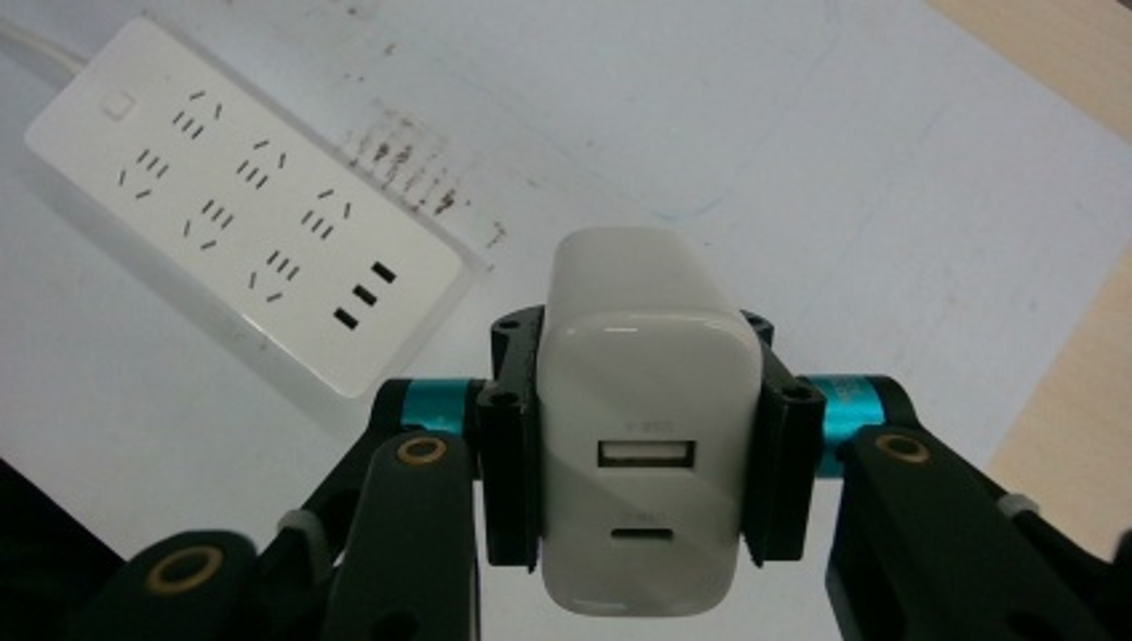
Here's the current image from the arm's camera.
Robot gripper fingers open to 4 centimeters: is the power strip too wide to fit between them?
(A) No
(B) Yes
(B)
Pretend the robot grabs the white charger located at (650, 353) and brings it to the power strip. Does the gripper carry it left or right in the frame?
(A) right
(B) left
(B)
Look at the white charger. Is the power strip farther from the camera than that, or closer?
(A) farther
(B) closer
(A)
